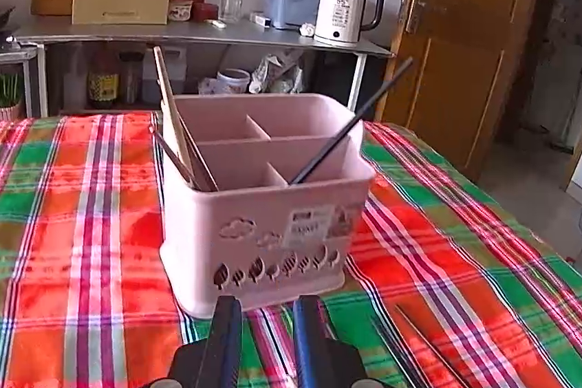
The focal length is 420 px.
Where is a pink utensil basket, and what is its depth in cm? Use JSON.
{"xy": [262, 240], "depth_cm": 29.8}
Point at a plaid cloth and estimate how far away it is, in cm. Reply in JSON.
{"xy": [9, 287], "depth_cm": 28.8}
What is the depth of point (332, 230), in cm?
32.4
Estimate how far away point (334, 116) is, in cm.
35.4
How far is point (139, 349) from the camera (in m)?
0.27
